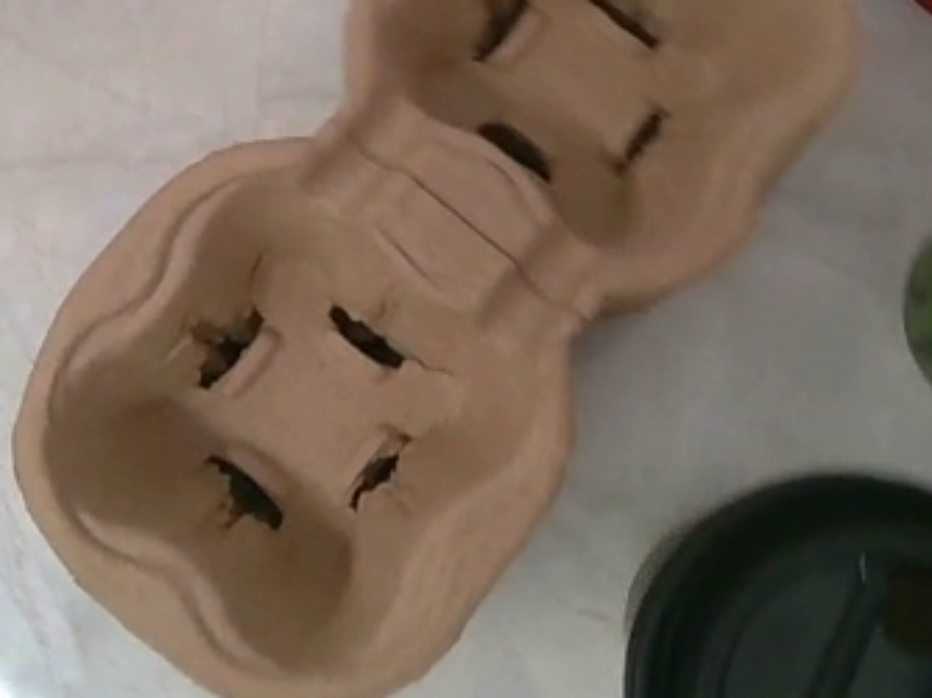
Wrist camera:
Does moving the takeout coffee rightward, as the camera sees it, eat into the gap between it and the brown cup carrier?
no
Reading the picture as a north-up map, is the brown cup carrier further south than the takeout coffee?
no
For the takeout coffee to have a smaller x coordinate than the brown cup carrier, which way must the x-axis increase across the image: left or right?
left
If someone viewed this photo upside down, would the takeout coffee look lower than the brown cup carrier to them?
no
